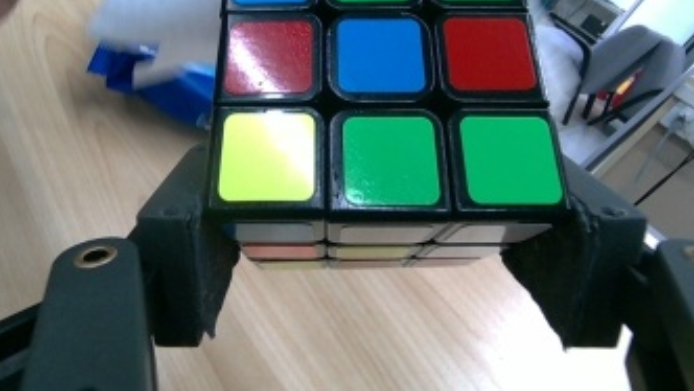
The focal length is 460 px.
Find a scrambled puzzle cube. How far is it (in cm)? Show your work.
Location: (385, 166)
Edges: (216, 102), (546, 102)
Span in pixels = 546 - 216 = 330 px
Actual span ≈ 5.4 cm
Distance from the camera = focal length × actual span / span in pixels = 460 × 5.4 / 330 = 7.5 cm
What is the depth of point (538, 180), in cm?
7.0
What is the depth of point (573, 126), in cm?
317.4
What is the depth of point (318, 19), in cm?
8.0
